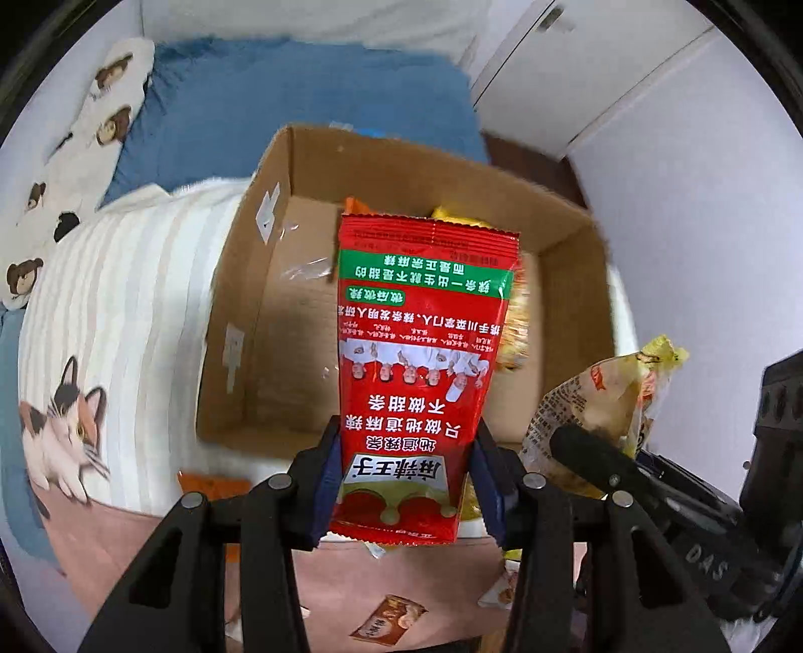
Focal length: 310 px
The width across the red snack packet seen at (x=422, y=289) works out to five centimetres.
The cardboard box appears at a camera distance of twenty-six centimetres.
Of the blue sheet seen at (x=411, y=100) and the red snack packet seen at (x=422, y=289), the one in front from the camera's view is the red snack packet.
